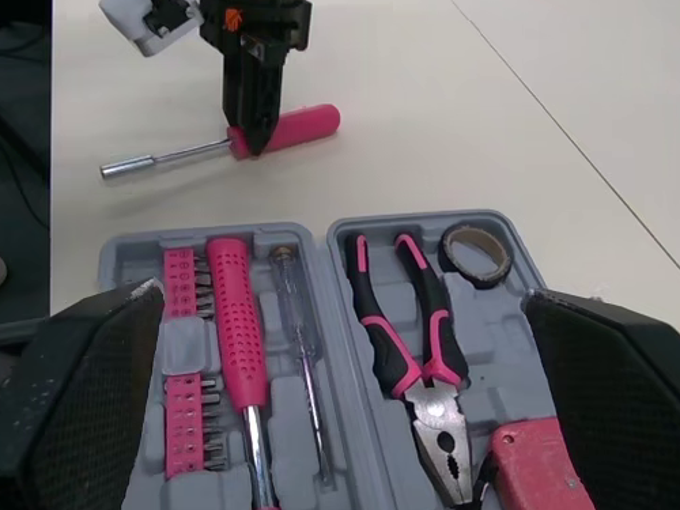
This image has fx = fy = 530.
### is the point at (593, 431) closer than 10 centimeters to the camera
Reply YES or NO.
YES

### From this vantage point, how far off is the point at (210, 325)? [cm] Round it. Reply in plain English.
The point at (210, 325) is at a depth of 27 centimeters.

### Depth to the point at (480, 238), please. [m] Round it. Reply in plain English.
The point at (480, 238) is at a depth of 0.34 meters.

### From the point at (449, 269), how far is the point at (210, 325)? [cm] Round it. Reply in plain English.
In the real scene, the point at (449, 269) and the point at (210, 325) are separated by 14 centimeters, point to point.

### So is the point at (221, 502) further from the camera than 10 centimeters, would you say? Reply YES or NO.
YES

